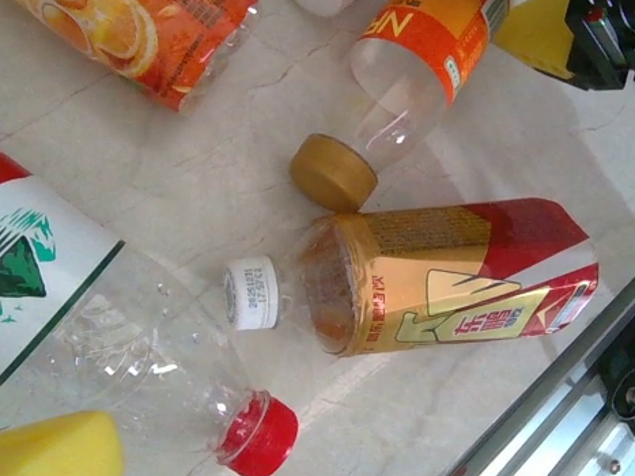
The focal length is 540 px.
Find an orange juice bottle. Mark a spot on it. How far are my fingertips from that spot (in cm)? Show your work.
Where the fingertips would meet: pixel (387, 439), depth ~ 9.3 cm
Orange juice bottle: pixel (503, 269), depth ~ 24.5 cm
Forward = object depth - fingertip depth = 24.5 - 9.3 = 15.2 cm
Right of the fingertips ~ 5.5 cm
Down from the fingertips ~ -2.0 cm
Total distance = sqrt(forward**2 + right**2 + down**2) = sqrt(15.2**2 + 5.5**2 + (-2.0)**2) = 16.3 cm
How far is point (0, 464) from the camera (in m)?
0.07
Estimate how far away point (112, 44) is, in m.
0.19
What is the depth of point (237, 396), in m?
0.21
